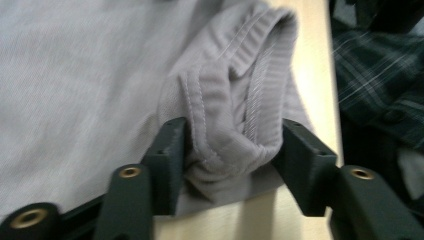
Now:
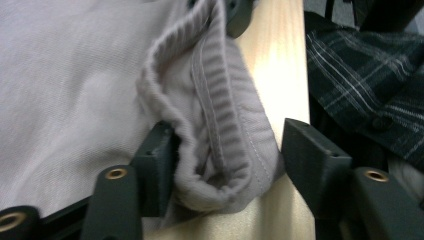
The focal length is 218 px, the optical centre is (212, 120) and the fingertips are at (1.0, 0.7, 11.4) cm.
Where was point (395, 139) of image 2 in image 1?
[406, 130]
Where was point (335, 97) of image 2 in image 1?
[348, 93]
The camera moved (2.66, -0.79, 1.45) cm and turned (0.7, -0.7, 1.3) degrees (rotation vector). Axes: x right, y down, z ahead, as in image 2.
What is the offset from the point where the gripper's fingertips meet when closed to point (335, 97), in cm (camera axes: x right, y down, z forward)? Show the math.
Same point in image 1: (348, 93)
Lens distortion: small
Corrected for the turn = (348, 93) rotated by (-0.7, 0.7, -1.3) degrees = (351, 92)
Shift in x = 351 - 335 = 16 px
Pixels from centre = 351 - 212 = 139 px
Depth = (focal length * move right - pixels from centre * move ahead) / shift = (218 * 2.66 - 139 * 1.45) / 16 = (579.88 - 201.55) / 16 = 378.33 / 16 = 23.6 cm
Right of the camera ~ 13.5 cm
Down from the camera ~ -2.5 cm
Offset = (right, down, depth) - fingertips = (13.5, -2.5, 23.6) - (1.0, 0.7, 11.4) = (12.5, -3.2, 12.2) cm
Would closing now pinch that exact spot? no
